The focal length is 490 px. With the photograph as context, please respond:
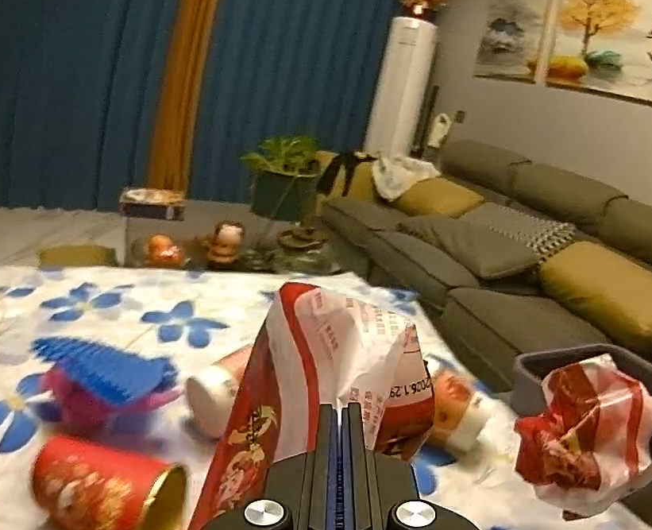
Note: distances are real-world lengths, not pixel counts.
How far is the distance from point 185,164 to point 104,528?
323.4cm

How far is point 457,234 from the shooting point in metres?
2.17

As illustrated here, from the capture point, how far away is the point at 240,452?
0.491 ft

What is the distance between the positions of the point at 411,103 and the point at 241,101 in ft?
4.01

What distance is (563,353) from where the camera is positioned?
1.801 feet

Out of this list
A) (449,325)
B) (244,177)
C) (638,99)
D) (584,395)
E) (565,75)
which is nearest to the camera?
(584,395)

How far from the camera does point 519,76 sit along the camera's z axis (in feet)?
9.01

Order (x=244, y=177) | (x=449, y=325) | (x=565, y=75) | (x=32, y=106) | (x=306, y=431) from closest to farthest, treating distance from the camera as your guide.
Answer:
(x=306, y=431) < (x=449, y=325) < (x=565, y=75) < (x=32, y=106) < (x=244, y=177)

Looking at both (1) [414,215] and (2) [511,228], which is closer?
(2) [511,228]

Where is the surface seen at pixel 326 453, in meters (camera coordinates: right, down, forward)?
(0.000, 0.041, 0.100)

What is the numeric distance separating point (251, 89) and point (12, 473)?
327.0 centimetres

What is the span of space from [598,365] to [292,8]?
347.3cm

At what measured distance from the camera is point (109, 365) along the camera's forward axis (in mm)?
308

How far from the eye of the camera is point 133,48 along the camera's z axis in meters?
2.79

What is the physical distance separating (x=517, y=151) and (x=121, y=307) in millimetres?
2758

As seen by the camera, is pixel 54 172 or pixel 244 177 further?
pixel 244 177

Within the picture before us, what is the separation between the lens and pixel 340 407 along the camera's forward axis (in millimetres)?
132

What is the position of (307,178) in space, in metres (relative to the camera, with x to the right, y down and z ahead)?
(-0.057, -0.268, 1.485)

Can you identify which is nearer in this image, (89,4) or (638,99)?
(638,99)

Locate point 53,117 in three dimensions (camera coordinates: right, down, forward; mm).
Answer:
(-1786, -993, 2723)

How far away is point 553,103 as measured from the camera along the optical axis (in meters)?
2.51

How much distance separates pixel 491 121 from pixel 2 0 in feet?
11.03

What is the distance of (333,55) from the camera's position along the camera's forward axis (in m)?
3.34
